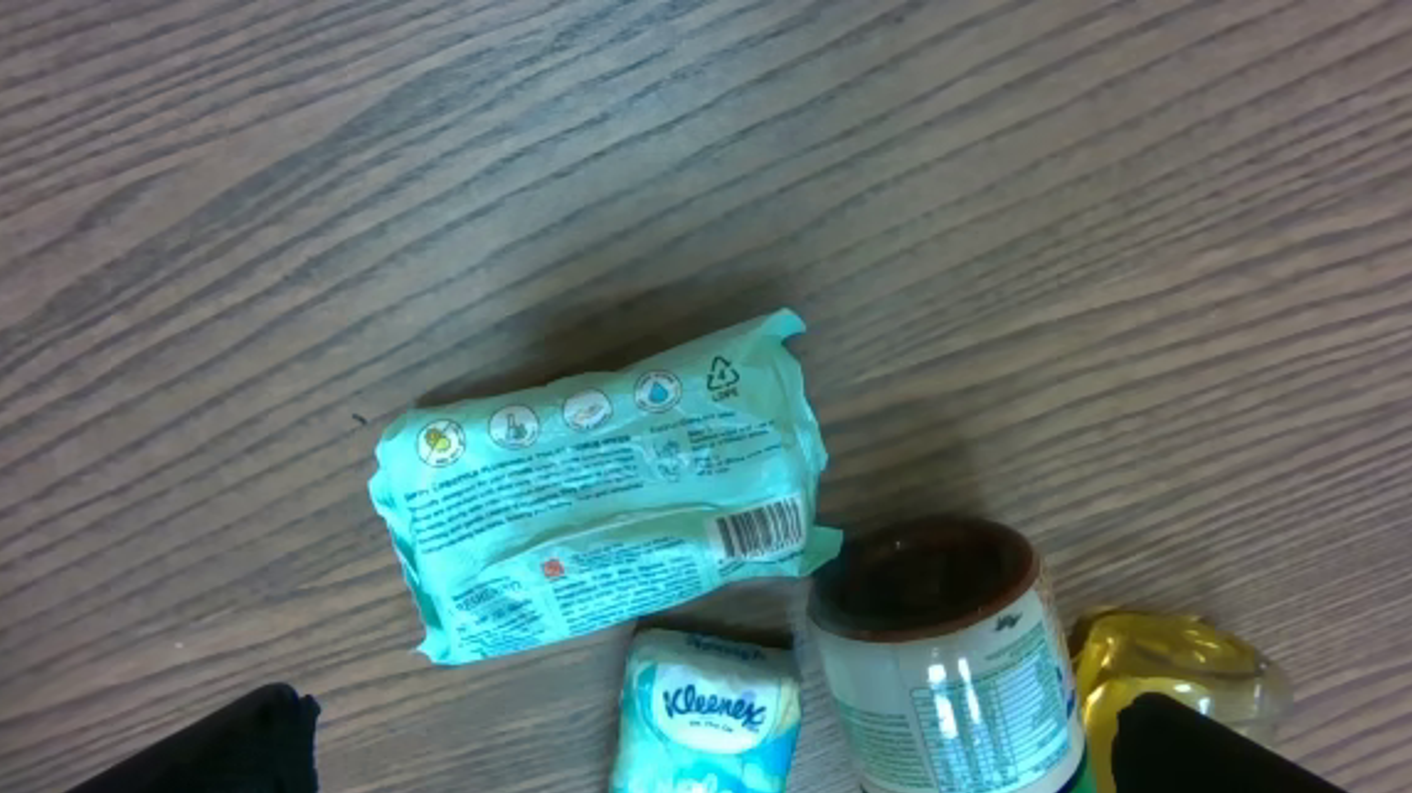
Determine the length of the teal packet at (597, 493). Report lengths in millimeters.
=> Looks like 120 mm.
